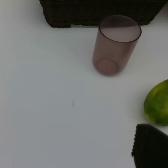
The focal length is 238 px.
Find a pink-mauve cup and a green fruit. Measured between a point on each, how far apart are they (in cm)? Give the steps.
Pink-mauve cup: pixel (115, 44), depth: about 37.1 cm
Green fruit: pixel (160, 102), depth: about 34.5 cm
Offset in the image plane: about 10.4 cm
Depth offset = 37.1 - 34.5 = 2.6 cm
Straight-line distance = sqrt(offset in the image plane^2 + depth offset^2) = sqrt(10.4^2 + 2.6^2) = 10.7 cm
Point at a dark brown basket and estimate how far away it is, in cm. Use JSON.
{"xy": [86, 6], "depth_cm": 46.4}
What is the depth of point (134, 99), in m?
0.412
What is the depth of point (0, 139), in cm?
36.1
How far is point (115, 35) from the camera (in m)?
0.415
